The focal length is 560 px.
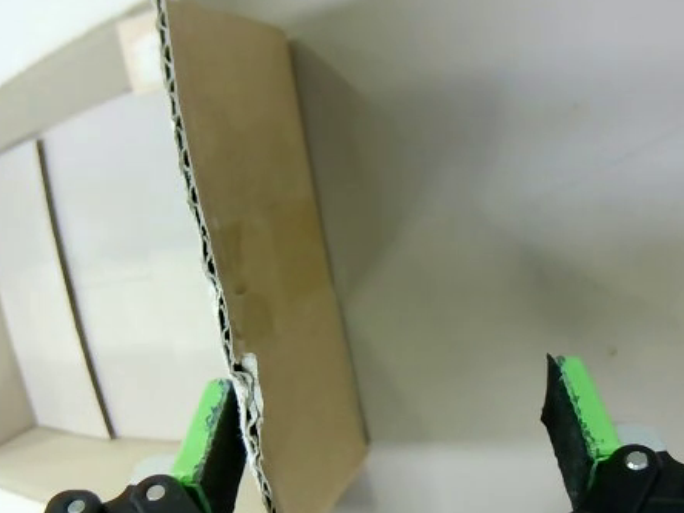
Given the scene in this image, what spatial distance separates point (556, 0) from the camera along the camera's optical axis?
23.4cm

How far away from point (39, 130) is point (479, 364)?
1.125ft

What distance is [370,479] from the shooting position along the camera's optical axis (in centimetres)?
32.6

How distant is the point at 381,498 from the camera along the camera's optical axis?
1.068 feet

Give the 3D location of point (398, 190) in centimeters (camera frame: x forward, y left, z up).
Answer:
(28.4, -2.9, 3.4)

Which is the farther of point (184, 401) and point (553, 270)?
point (184, 401)

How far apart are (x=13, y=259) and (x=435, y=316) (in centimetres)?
36.1

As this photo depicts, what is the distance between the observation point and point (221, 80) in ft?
0.73

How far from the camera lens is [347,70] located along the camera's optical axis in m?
0.28

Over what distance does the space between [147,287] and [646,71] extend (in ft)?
1.06

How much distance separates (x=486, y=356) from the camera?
0.28 metres

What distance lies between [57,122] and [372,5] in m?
0.24

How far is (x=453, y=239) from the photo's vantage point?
0.28m

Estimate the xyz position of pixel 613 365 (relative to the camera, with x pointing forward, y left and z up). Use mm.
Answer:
(255, -136, -55)

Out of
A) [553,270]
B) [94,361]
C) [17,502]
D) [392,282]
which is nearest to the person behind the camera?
[553,270]

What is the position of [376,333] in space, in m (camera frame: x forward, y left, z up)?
(0.305, -0.019, -0.042)

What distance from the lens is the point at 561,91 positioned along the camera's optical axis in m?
0.24

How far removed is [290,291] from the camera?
26.0 centimetres

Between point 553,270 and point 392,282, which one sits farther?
point 392,282

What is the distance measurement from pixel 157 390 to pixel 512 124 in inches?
11.54

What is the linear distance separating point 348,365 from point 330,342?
26 mm

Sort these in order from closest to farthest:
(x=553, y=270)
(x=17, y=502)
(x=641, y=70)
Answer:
1. (x=641, y=70)
2. (x=553, y=270)
3. (x=17, y=502)

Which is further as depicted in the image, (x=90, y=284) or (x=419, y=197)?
(x=90, y=284)
